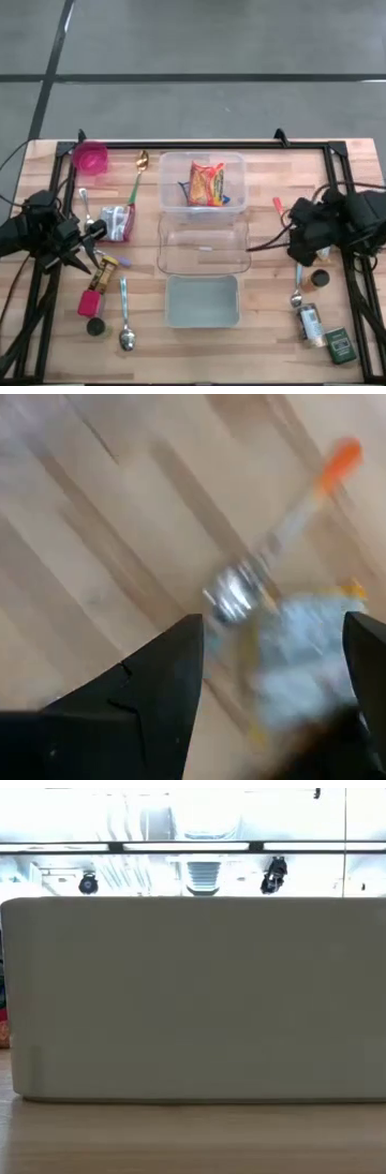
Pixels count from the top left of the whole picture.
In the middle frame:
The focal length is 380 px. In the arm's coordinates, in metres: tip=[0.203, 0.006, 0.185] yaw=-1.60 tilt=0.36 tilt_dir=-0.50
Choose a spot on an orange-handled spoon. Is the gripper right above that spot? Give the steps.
Orange-handled spoon: at (282, 532)
Spot straight below the gripper: (217, 585)
Gap right in the image ≈ 0.055 m
Gap up in the image ≈ 0.045 m
Image right, in the arm's axes = (cos(yaw), sin(yaw)) = (cos(-1.60), sin(-1.60)) = (-0.029, -1.000)
Image up, in the arm's axes = (-sin(yaw), cos(yaw)) = (1.000, -0.029)
Move = gap right × image right + gap up × image up = 0.055 × (-0.029, -1.000) + 0.045 × (1.000, -0.029) = (0.043, -0.056) m
Goal = tip + move = (0.203, 0.006) + (0.043, -0.056) = (0.246, -0.050) m
Distance to move = √(0.043² + (-0.056)²) = 0.071 m
Lined up (within 0.02 m)? 0.071 ≥ 0.02, so no
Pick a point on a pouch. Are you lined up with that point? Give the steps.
Pouch: at (300, 652)
Spot straight below the gripper: (217, 585)
Gap right in the image ≈ 0.073 m
Gap up in the image ≈ -0.059 m
Image right, in the arm's axes = (cos(yaw), sin(yaw)) = (cos(-1.60), sin(-1.60)) = (-0.029, -1.000)
Image up, in the arm's axes = (-sin(yaw), cos(yaw)) = (1.000, -0.029)
Move = gap right × image right + gap up × image up = 0.073 × (-0.029, -1.000) + (-0.059) × (1.000, -0.029) = (-0.061, -0.071) m
Goal = tip + move = (0.203, 0.006) + (-0.061, -0.071) = (0.142, -0.065) m
Distance to move = √((-0.061)² + (-0.071)²) = 0.094 m
Lined up (within 0.02 m)? 0.094 ≥ 0.02, so no
